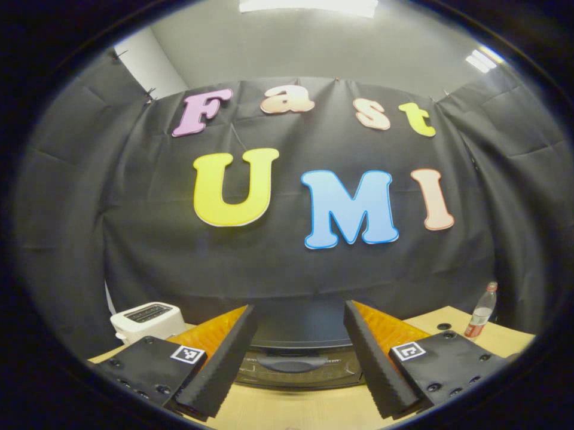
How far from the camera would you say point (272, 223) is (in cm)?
65.9

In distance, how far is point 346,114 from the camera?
764 mm

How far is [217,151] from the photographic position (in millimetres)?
716

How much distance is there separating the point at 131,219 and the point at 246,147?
62.8cm

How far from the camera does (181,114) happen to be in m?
0.767

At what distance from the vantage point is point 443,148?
72.1cm

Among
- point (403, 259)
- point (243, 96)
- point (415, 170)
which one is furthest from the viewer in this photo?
point (243, 96)

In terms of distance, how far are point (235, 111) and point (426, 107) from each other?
1.202 m

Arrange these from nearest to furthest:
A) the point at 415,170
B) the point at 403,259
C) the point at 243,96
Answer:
1. the point at 403,259
2. the point at 415,170
3. the point at 243,96

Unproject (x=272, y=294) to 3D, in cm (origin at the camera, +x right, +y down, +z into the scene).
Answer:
(-5.1, 31.2, 60.6)

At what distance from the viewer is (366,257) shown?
61.9 cm

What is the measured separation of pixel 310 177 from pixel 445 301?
0.841m

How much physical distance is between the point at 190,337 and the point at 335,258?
59.8 centimetres

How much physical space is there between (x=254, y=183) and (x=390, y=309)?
74.3 centimetres

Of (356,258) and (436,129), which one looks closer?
(356,258)

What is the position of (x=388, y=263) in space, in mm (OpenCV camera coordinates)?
(368, 200, 604)

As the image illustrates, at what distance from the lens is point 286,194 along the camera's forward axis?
0.683 meters

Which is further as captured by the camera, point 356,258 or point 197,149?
point 197,149

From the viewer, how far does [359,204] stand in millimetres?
666

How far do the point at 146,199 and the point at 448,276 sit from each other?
4.426 ft

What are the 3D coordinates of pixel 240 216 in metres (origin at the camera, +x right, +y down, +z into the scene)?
(-0.163, 0.005, 0.655)

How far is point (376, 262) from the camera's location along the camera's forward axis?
24.02 inches

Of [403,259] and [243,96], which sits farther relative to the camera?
[243,96]
